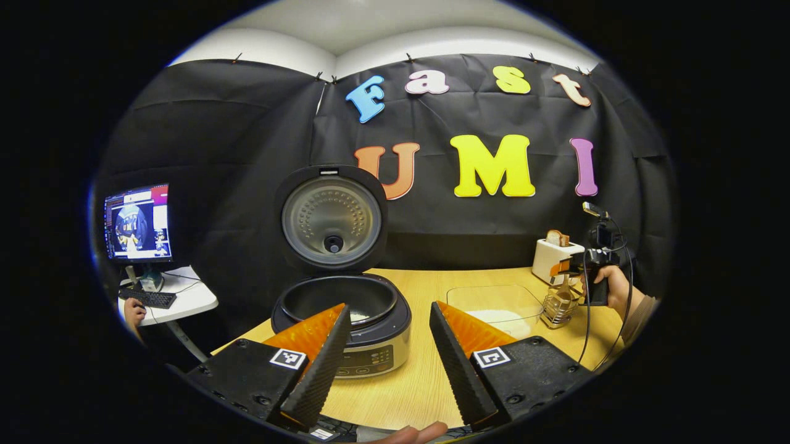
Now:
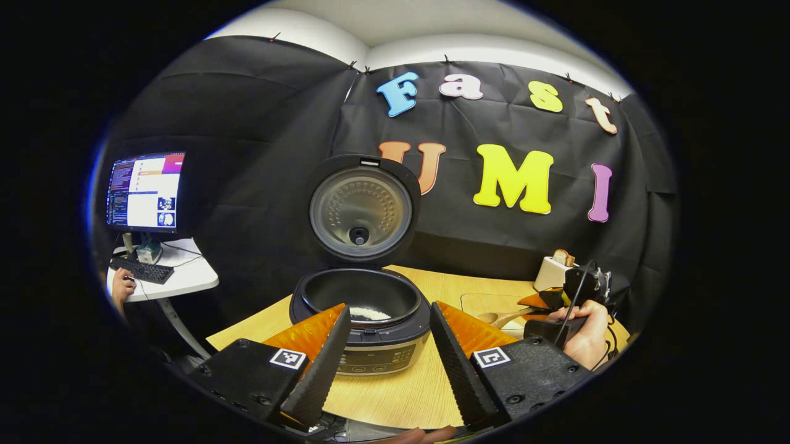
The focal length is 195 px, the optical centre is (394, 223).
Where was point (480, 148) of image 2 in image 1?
[453, 140]
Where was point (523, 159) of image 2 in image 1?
[498, 145]
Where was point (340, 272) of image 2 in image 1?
[319, 281]
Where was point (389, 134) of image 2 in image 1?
[362, 140]
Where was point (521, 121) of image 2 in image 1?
[490, 108]
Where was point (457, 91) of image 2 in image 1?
[422, 88]
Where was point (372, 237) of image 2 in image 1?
[347, 243]
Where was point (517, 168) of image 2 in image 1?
[493, 154]
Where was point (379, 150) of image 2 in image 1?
[355, 157]
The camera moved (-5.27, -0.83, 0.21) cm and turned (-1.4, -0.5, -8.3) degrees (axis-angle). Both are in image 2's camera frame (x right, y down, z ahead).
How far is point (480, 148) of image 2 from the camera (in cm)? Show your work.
In image 1: (453, 140)
Lens distortion: too large to triangulate
Depth by eye ≈ 69.7 cm
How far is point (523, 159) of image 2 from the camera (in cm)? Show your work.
In image 1: (498, 145)
Lens distortion: too large to triangulate
Depth by eye ≈ 61.9 cm
